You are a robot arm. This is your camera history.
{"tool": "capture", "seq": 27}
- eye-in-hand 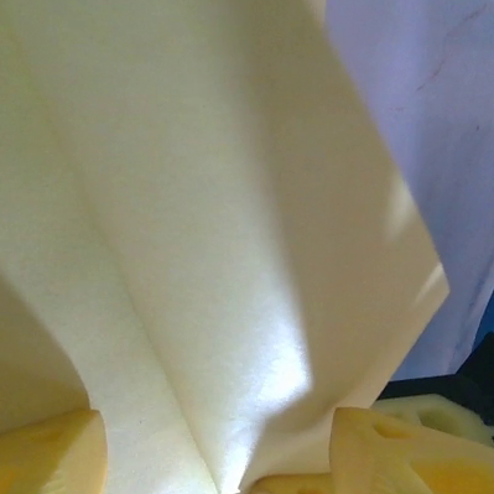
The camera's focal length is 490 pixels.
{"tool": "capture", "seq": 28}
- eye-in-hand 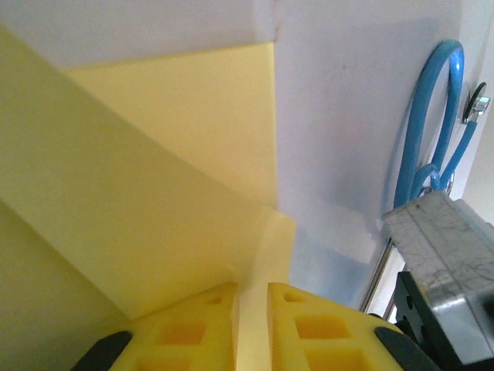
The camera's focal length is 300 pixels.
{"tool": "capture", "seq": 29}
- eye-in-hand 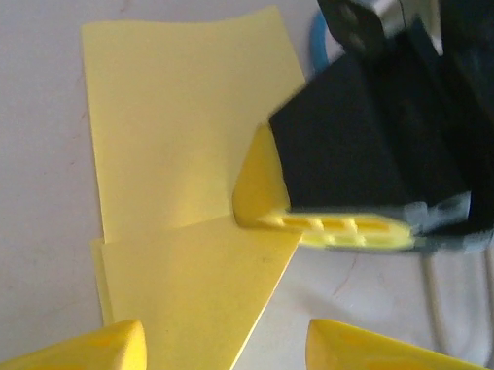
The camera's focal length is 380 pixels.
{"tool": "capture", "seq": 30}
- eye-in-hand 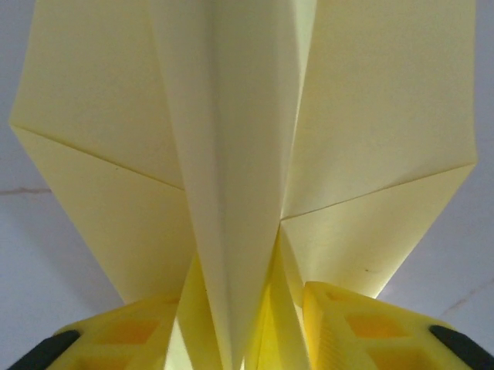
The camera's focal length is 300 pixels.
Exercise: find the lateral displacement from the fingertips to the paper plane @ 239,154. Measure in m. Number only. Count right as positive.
-0.003

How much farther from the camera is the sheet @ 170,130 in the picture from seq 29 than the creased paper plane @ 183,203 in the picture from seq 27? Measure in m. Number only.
0.094

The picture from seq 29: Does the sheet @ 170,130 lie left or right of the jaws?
left

